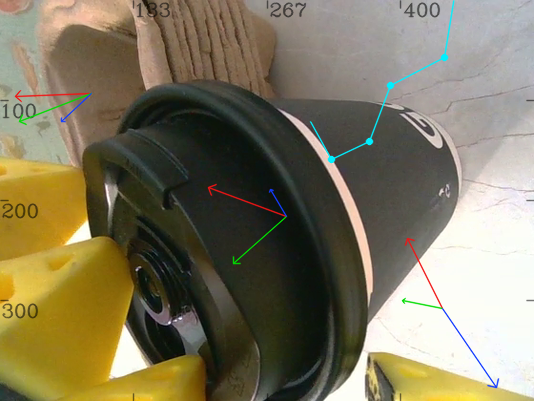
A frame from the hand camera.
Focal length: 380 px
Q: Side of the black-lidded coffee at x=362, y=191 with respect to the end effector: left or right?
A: right
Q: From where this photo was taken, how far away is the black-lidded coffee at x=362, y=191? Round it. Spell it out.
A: three inches
